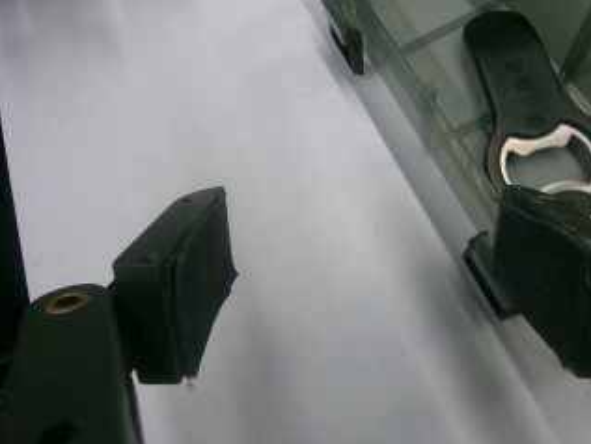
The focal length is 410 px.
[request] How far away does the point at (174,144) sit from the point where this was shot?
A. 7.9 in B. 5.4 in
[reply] A
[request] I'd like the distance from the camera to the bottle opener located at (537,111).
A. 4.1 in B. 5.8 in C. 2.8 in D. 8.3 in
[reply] B
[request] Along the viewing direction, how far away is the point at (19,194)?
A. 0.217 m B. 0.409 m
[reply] A
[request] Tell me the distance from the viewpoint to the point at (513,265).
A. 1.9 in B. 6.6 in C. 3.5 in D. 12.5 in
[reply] C
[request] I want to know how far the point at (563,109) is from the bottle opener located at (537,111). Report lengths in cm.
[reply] 1.0 cm
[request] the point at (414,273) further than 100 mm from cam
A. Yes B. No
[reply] A
